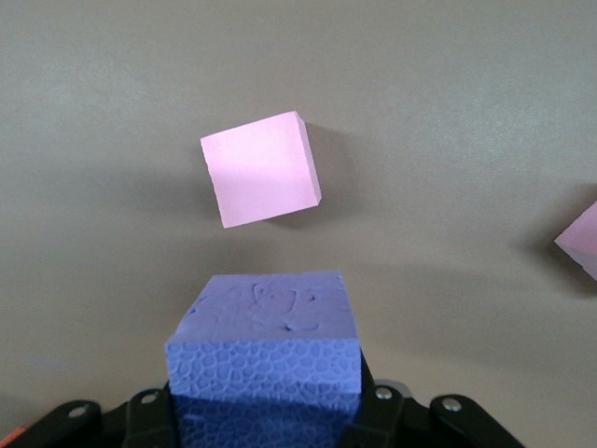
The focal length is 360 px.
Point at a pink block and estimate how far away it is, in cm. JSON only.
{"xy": [259, 161], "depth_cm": 22.2}
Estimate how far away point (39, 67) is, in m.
0.29
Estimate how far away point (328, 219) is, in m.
0.28
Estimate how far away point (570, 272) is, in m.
0.27
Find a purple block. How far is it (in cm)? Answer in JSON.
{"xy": [264, 350], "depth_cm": 10.7}
